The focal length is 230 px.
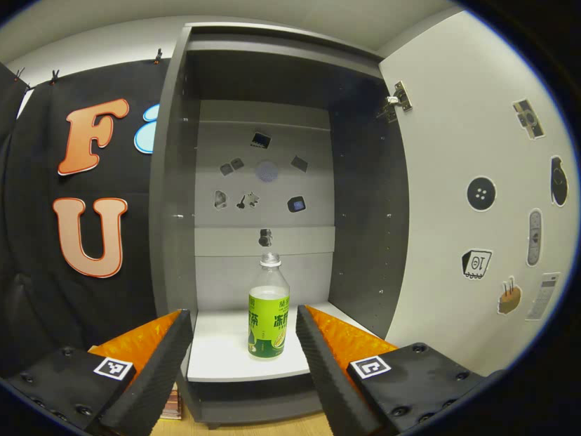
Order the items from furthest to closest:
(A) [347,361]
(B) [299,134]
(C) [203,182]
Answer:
(B) [299,134], (C) [203,182], (A) [347,361]

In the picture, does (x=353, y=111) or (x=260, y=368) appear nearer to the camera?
(x=260, y=368)

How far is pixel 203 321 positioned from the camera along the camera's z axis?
438 mm

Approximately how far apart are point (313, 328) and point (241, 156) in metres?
0.51

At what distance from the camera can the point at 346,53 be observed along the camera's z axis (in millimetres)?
316

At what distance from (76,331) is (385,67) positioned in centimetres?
143.6

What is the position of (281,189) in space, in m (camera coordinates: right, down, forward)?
(-0.021, -0.081, 0.572)

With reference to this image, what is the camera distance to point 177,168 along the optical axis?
277 millimetres

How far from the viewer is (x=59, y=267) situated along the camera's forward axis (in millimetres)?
484

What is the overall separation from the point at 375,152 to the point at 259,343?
454 millimetres

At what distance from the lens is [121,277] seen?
1.880ft

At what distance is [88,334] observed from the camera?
20.57 inches

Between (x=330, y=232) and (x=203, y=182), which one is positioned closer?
(x=203, y=182)

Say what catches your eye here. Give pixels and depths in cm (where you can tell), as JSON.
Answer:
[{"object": "grey cabinet", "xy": [174, 235]}, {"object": "white shelf", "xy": [223, 358], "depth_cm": 29.9}, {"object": "clear bottle", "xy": [269, 309]}]

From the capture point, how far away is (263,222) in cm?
55.5

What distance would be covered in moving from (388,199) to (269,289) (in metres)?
0.28

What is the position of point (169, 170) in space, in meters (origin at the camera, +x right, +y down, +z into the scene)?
(-0.142, -0.064, 0.233)

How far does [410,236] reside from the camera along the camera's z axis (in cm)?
33.5
